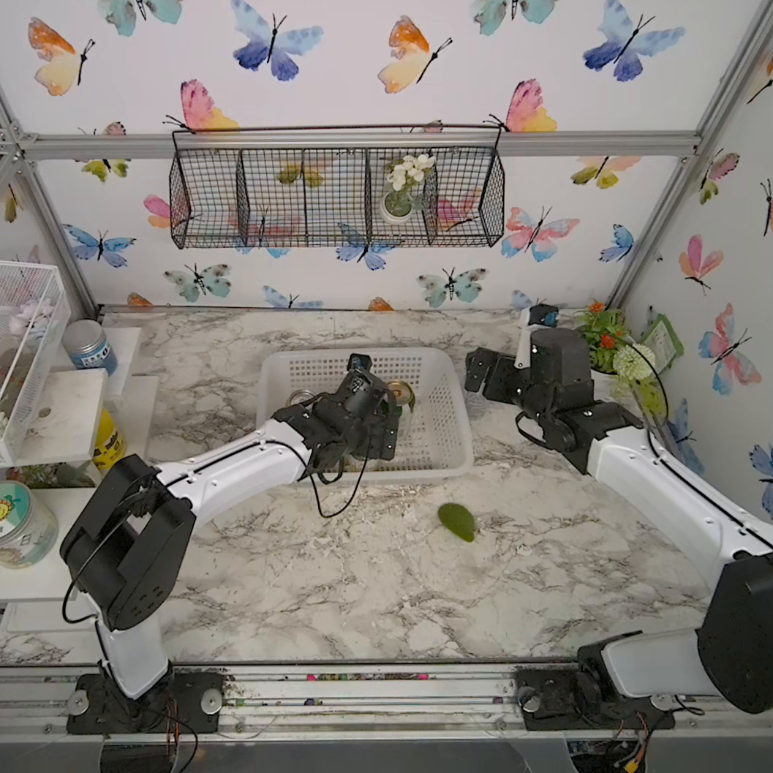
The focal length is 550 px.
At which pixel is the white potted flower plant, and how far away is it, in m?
(614, 357), 0.962 m
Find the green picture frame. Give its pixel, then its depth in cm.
(662, 337), 110.4 cm
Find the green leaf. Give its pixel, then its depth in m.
(460, 522), 0.911 m
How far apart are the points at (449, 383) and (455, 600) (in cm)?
35.6
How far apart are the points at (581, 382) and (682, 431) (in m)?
0.564
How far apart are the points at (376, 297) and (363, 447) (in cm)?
51.1
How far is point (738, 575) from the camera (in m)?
0.424
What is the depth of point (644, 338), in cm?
116.2
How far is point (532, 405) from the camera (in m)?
0.705
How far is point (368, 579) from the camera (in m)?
0.862
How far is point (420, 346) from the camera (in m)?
1.174
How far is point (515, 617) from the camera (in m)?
0.830
